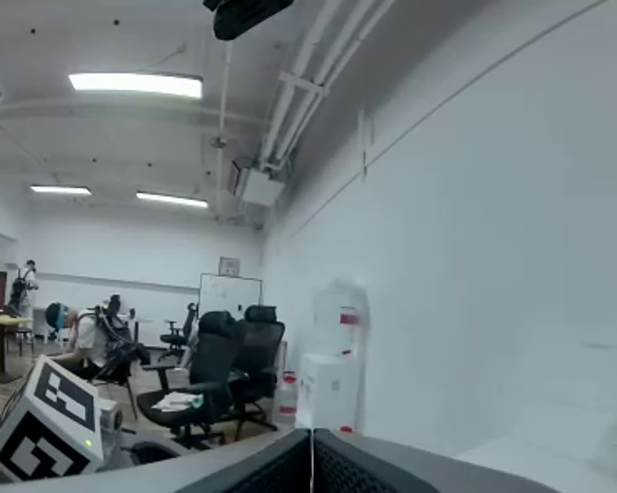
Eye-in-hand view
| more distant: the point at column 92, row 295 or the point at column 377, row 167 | the point at column 92, row 295 |
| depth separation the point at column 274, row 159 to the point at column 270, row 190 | 65cm |
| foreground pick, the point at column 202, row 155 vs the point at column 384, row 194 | the point at column 384, row 194 |
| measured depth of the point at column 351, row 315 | 142cm |
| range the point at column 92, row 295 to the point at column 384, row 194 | 535cm |
